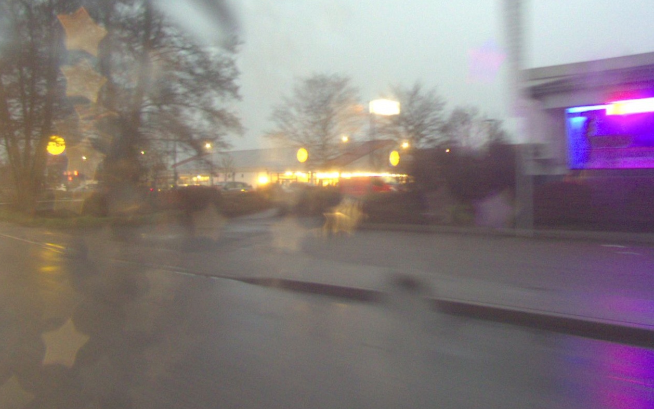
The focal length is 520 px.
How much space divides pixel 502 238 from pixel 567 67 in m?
5.32

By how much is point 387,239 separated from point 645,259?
608 cm

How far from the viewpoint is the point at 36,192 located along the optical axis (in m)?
30.0

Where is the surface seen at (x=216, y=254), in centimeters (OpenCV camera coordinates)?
(-248, 108, 1165)

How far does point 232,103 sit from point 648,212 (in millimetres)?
21092

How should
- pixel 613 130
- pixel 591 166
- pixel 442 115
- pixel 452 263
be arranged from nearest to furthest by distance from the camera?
pixel 452 263 < pixel 591 166 < pixel 613 130 < pixel 442 115

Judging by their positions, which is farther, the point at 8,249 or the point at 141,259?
the point at 8,249

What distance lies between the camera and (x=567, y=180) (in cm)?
1474

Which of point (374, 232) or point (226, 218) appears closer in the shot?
point (374, 232)

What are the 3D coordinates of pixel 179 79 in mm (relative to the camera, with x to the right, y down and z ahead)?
(-6310, -5199, 21847)

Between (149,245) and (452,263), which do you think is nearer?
(452,263)

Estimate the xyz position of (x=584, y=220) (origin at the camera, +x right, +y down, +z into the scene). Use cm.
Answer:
(596, 35, 1213)

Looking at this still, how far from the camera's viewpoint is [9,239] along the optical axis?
1573 cm

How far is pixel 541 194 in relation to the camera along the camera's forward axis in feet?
43.5

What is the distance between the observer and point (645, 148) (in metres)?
14.1

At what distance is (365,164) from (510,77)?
6.30m

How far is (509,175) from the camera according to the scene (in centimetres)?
1460

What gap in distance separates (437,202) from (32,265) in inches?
411

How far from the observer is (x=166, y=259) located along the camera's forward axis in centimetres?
1116

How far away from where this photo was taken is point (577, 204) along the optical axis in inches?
489

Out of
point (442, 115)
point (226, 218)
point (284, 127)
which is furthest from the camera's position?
point (442, 115)

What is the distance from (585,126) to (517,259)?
914 centimetres

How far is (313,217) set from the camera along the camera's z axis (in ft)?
79.8
